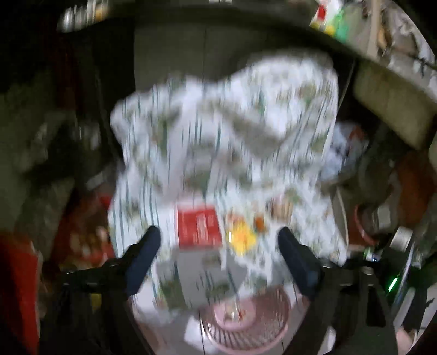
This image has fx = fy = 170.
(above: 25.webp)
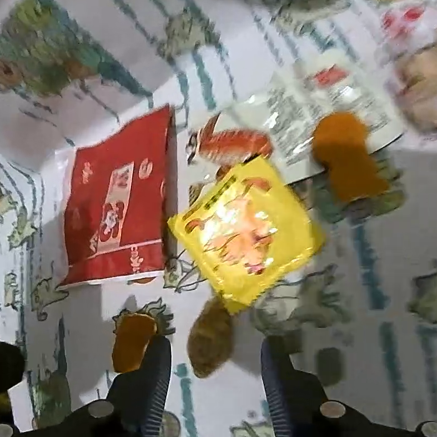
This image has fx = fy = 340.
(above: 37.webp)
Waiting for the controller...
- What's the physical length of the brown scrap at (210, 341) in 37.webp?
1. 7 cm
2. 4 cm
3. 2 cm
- 2
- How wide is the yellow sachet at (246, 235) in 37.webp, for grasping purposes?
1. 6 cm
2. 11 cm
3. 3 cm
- 1
